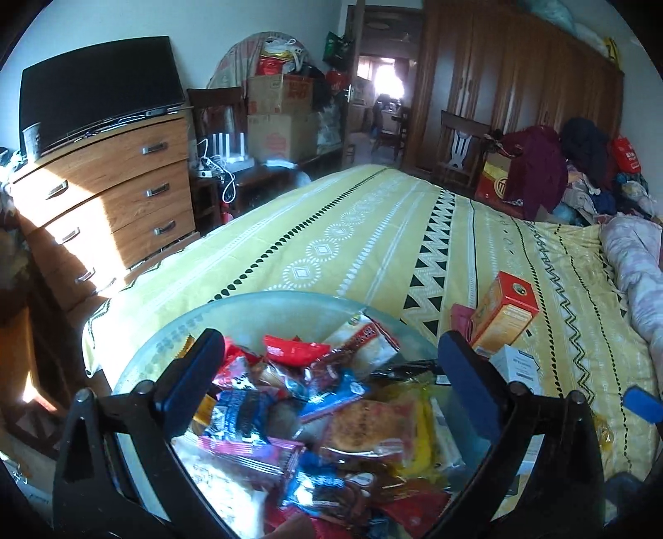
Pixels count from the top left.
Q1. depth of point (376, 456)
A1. 14.7 centimeters

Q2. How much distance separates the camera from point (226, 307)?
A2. 26.3 centimeters

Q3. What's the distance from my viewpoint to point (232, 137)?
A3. 134.6 centimeters

